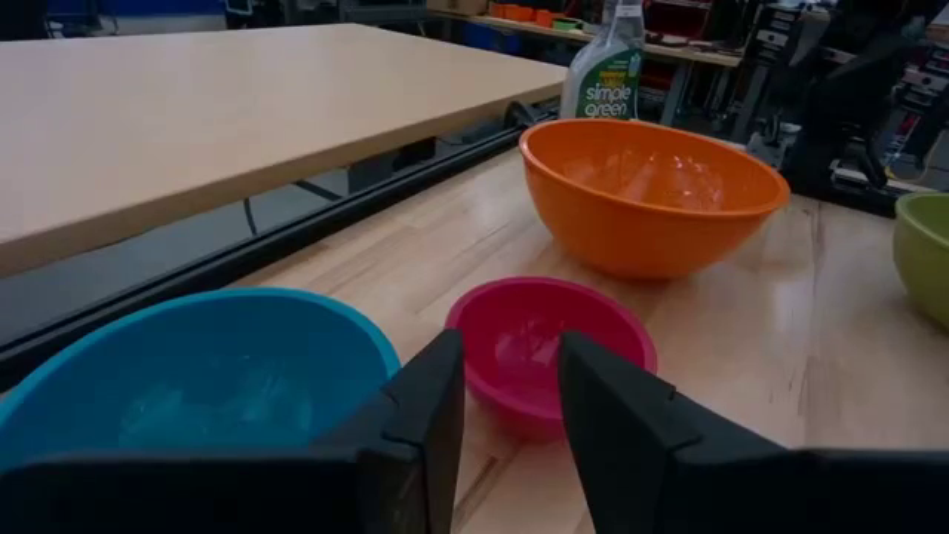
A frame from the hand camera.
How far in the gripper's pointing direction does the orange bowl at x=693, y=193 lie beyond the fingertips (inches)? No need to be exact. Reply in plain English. Moving straight along its axis, the tool tip reaches the level of the orange bowl at x=693, y=193 after 14 in.
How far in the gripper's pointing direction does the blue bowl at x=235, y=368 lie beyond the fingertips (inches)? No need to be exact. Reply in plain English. Moving straight along its axis, the tool tip reaches the level of the blue bowl at x=235, y=368 after 5 in.
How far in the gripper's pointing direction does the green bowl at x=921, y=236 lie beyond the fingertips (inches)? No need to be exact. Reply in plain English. Moving straight along its axis, the tool tip reaches the level of the green bowl at x=921, y=236 after 11 in.
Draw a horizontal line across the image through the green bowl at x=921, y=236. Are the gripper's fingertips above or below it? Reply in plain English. In the image, the gripper's fingertips are below the green bowl at x=921, y=236.
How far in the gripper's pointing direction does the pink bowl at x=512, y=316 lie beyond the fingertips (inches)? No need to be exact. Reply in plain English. Moving straight along its axis, the tool tip reaches the level of the pink bowl at x=512, y=316 after 7 in.
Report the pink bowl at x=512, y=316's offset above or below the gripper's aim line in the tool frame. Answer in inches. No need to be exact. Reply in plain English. The gripper's vertical error to the pink bowl at x=512, y=316, expressed in its own frame, is 3 in down.
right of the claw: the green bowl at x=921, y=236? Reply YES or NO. YES
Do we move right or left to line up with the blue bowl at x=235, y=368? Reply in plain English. With the gripper as reference, the blue bowl at x=235, y=368 sits to the left.
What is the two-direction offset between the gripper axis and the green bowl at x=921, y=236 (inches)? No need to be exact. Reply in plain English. The in-plane displacement from the gripper axis to the green bowl at x=921, y=236 amounts to 13 in right and 2 in down.
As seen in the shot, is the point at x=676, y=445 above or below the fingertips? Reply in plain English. The point at x=676, y=445 appears below the fingertips in the shot.
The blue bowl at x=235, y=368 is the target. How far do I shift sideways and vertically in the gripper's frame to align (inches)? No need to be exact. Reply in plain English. To line the gripper up with the blue bowl at x=235, y=368 in its own frame, it should move 6 in left and 3 in down.
